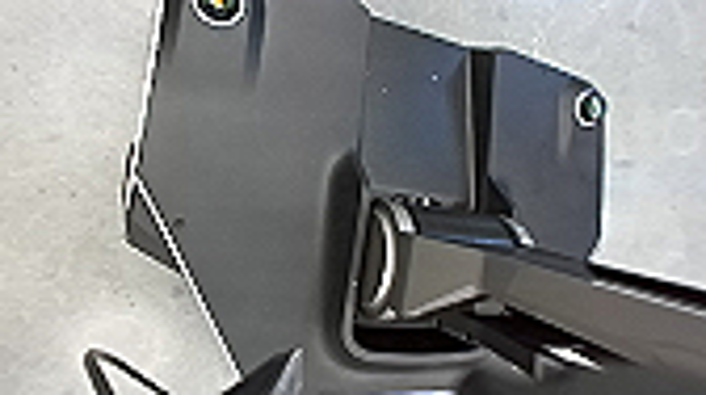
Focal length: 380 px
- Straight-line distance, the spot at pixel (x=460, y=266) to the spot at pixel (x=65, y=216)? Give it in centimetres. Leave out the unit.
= 63.5
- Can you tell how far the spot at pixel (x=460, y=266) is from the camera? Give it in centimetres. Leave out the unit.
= 32.3
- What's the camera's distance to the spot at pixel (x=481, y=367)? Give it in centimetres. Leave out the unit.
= 46.5
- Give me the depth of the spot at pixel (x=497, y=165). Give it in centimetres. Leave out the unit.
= 51.8
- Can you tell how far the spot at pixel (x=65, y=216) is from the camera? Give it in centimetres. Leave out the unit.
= 62.1
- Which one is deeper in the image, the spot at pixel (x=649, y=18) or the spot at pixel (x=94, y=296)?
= spot at pixel (x=649, y=18)
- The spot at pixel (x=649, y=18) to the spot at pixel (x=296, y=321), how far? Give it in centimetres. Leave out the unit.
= 124.3
